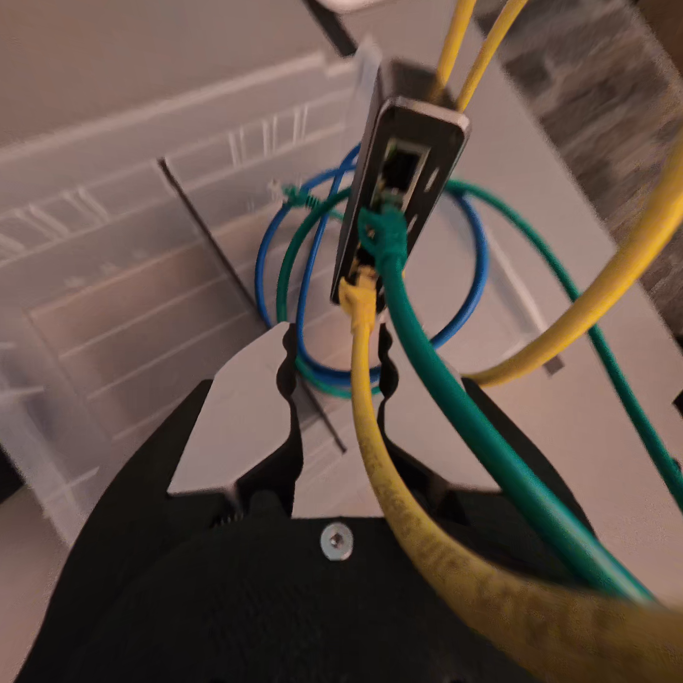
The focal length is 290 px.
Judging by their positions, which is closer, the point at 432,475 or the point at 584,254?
the point at 432,475

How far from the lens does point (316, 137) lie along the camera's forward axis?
21.1cm

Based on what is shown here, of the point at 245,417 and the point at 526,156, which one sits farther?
the point at 526,156

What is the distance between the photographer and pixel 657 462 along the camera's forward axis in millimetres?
133

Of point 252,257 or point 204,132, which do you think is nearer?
point 204,132

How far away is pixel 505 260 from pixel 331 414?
9.53 inches

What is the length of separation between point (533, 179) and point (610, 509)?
37.0 cm

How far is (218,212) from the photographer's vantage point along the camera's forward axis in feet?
0.735

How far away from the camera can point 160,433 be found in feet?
0.246

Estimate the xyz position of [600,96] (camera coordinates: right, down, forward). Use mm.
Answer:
(1290, -1219, 1429)

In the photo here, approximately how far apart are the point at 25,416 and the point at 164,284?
0.378 feet

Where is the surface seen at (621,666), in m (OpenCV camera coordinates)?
(0.036, 0.042, 0.037)

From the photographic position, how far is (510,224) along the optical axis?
0.310 meters

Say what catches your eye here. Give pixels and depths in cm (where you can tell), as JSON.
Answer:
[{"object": "bin", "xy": [111, 258], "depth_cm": 20.4}, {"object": "green plug", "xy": [384, 229], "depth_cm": 10.7}, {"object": "switch", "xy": [402, 192], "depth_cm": 11.7}, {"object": "blue cord", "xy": [260, 265]}]

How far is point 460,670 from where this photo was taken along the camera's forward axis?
3.8 centimetres

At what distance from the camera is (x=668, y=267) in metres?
1.390

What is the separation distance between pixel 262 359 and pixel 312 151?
0.641 feet

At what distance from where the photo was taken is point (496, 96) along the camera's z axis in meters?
0.326
